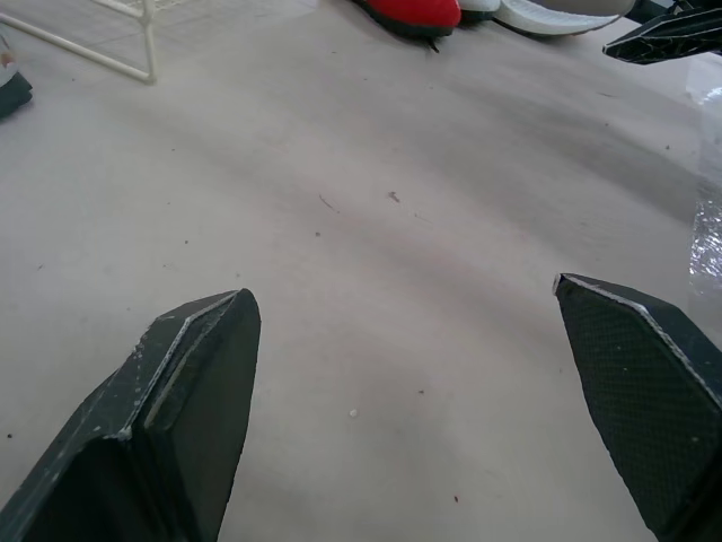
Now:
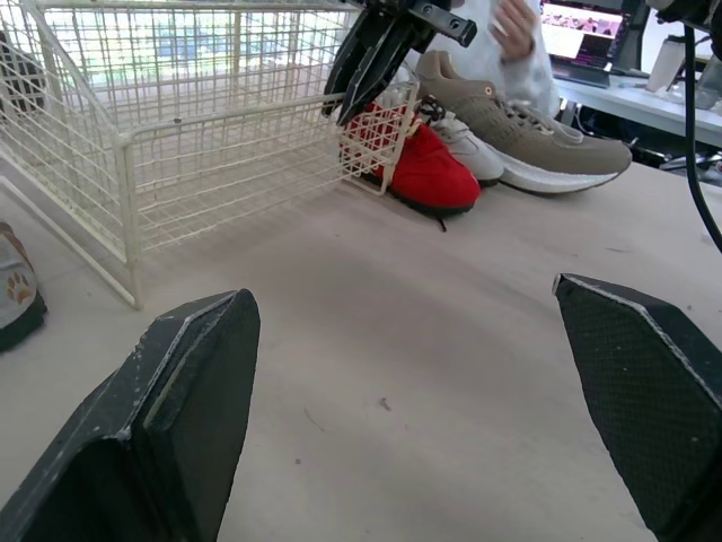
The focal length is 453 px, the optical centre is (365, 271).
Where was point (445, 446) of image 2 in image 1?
[452, 230]
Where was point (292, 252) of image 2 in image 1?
[289, 62]
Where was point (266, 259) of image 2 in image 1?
[262, 65]
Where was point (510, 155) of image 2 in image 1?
out of view
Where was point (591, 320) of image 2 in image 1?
on the gripper
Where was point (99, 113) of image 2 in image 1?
out of view
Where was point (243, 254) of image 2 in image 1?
[236, 59]
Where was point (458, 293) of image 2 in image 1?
[458, 113]
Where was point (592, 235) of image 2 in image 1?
[584, 78]
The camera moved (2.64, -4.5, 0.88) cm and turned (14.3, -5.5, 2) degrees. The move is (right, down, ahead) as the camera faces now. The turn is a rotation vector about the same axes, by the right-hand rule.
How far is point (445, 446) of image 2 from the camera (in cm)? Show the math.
In image 1: (452, 230)
Lens distortion: small
Corrected for the turn = (452, 230) rotated by (-14.3, 5.5, -2) degrees = (500, 340)
Parallax in y = 340 - 446 = -106 px
Pixels from centre = 340 - 271 = 69 px
Depth = (focal length × move down - pixels from centre × move ahead) / parallax = (453 × (-4.5) - 69 × 0.88) / (-106) = (-2038.5 - 60.72) / (-106) = -2099.22 / (-106) = 19.8 cm
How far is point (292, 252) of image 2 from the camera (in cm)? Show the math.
In image 1: (289, 62)
Lens distortion: small
Corrected for the turn = (289, 62) rotated by (-14.3, 5.5, -2) degrees = (333, 191)
Parallax in y = 191 - 252 = -61 px
Pixels from centre = 191 - 271 = -80 px
Depth = (focal length × move down - pixels from centre × move ahead) / parallax = (453 × (-4.5) - (-80) × 0.88) / (-61) = (-2038.5 - (-70.4)) / (-61) = -1968.1 / (-61) = 32.3 cm
